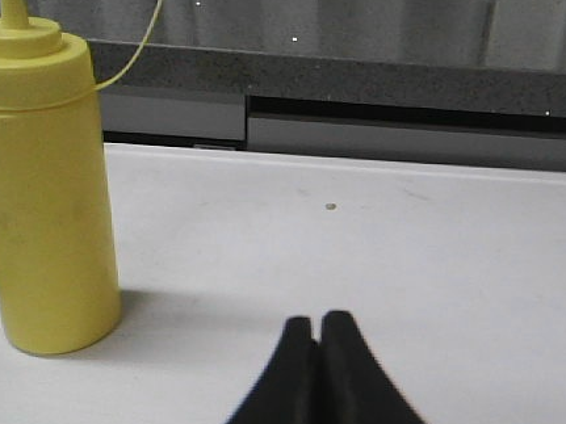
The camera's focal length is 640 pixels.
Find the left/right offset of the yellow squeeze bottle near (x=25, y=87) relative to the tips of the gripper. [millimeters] 131 millimeters to the left
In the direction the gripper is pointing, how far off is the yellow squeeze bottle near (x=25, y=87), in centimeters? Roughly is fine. roughly 18 centimeters
